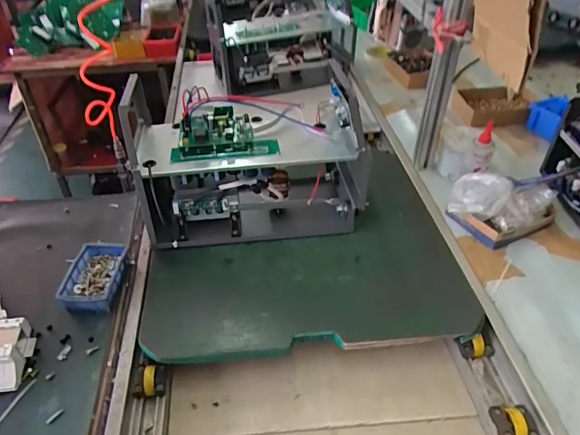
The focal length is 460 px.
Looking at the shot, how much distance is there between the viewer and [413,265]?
89.5 cm

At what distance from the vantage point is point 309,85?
1554 mm

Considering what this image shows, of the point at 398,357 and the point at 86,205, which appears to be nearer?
the point at 398,357

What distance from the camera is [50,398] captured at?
0.695 meters

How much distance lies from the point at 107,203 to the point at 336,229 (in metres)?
0.534

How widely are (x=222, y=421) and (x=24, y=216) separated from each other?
659mm

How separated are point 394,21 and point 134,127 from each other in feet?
2.580

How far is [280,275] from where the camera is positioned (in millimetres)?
888

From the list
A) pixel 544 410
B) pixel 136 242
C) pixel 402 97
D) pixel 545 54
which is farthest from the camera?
pixel 545 54

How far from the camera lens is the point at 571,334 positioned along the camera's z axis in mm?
813

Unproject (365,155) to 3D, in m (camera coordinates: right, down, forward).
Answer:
(0.139, -0.116, 0.871)

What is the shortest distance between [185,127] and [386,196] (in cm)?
45.9

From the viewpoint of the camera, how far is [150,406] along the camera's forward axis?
754 millimetres

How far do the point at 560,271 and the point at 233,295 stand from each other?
0.622m

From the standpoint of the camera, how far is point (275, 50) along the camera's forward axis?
148.9 centimetres

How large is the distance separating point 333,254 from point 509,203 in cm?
37.3

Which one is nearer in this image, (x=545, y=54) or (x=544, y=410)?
(x=544, y=410)

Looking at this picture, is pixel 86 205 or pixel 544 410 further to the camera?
pixel 86 205

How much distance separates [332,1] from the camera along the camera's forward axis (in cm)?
158.8

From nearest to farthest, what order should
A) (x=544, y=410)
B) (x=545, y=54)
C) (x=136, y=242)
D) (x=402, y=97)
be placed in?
1. (x=544, y=410)
2. (x=136, y=242)
3. (x=402, y=97)
4. (x=545, y=54)

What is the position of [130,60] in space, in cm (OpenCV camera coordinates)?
(-60.8, -59.7, 172.2)

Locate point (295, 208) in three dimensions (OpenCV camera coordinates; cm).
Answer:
(1.0, -1.8, 97.7)

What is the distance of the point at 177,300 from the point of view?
0.842 m
